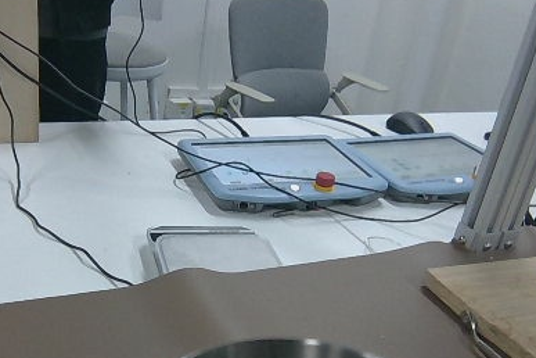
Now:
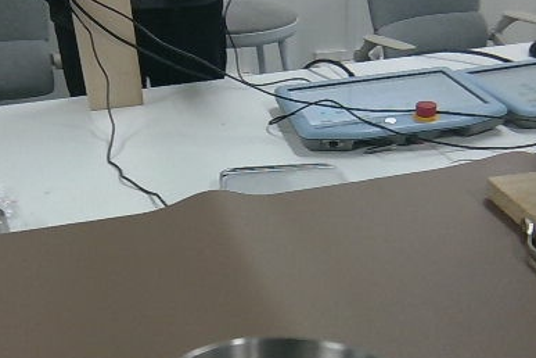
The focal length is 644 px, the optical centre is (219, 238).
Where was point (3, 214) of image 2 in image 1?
out of view
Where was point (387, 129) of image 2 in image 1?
[292, 196]
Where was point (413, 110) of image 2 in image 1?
[313, 179]
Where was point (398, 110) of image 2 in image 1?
[299, 177]
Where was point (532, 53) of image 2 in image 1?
[390, 126]
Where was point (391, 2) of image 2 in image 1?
[251, 52]
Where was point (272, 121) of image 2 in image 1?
[178, 175]
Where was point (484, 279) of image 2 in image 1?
out of view
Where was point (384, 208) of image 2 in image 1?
[343, 293]
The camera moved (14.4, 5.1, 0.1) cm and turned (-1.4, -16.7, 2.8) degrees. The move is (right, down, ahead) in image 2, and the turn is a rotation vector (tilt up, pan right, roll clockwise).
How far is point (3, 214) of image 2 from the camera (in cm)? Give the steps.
Match in image 1: out of view, so can't triangulate
Depth by eye ≈ 69.1 cm
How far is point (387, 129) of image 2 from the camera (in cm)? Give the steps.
Match in image 1: (292, 196)
Lens distortion: small
Without the rotation = (292, 196) rotated by (1.4, 16.7, -2.8) degrees = (492, 167)
Shift in x = 492 - 387 = 105 px
Pixels from centre = 492 - 219 = 273 px
Depth = (focal length * move right - pixels from centre * move ahead) / shift = (644 * 14.4 - 273 * 0.1) / 105 = (9273.6 - 27.3) / 105 = 9246.3 / 105 = 88.1 cm
